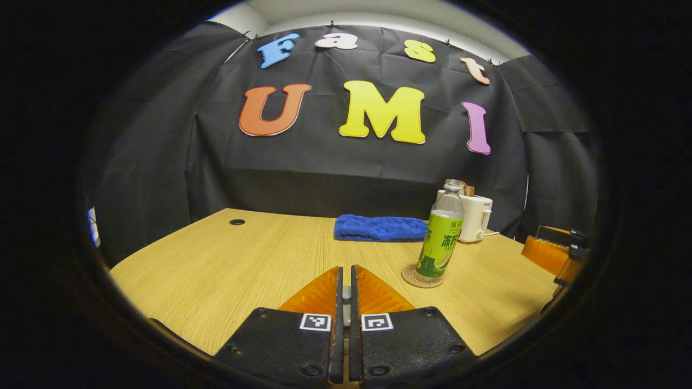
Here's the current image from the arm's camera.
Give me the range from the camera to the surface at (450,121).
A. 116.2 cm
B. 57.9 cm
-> B
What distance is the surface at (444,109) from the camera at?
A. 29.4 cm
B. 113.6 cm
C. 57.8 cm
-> C
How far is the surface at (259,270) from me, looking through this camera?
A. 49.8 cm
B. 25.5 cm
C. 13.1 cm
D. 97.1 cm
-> B
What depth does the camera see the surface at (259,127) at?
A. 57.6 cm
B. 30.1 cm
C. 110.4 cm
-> A
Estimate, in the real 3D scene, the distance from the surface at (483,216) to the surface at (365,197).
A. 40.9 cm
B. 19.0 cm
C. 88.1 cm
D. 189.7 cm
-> A
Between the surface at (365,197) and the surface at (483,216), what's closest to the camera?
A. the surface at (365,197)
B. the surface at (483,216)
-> B
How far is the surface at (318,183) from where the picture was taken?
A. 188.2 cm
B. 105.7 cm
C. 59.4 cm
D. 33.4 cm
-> C
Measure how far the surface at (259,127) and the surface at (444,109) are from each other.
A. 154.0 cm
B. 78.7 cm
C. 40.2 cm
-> B
